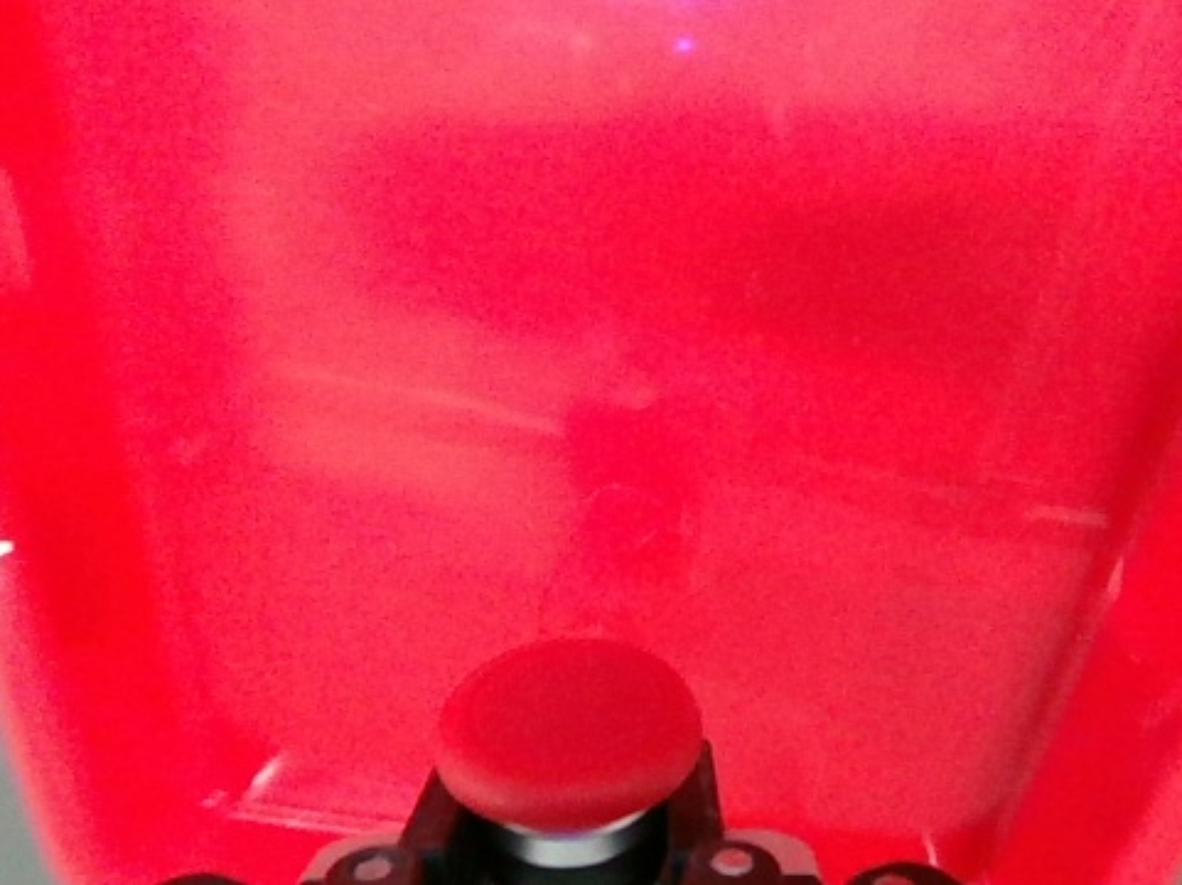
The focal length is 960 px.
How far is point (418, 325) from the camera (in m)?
0.189
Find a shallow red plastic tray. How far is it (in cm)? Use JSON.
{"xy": [858, 293], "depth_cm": 17.9}
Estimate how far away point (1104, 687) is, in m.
0.212
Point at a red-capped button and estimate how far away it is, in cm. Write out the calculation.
Location: (568, 736)
Opposite edges: (438, 736), (701, 736)
Size in the image = 701 - 438 = 263 px
Real size ~ 3.8 cm
Distance = focal length * real size / size in the image = 960 * 3.8 / 263 = 13.9 cm
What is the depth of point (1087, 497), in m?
0.196
